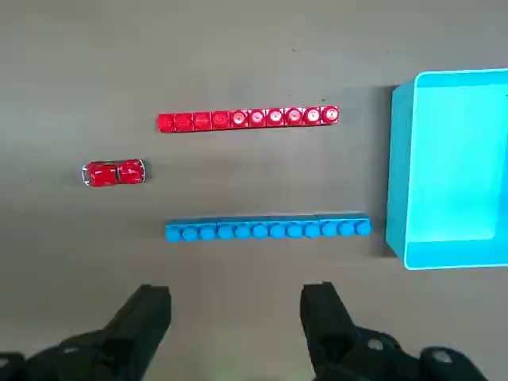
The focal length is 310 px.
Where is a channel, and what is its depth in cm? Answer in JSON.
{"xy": [262, 173], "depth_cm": 58.4}
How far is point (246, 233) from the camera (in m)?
0.567
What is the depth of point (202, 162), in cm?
57.9
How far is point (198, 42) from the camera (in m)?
0.537
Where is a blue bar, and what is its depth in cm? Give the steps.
Pixel: (267, 229)
Edge pixels: (164, 230), (371, 224)
Size in the image = sqrt((371 - 164)^2 + (230 - 224)^2) = 207 px
True size: about 38.0 cm
Distance = focal length * true size / size in the image = 310 * 38.0 / 207 = 56.9 cm
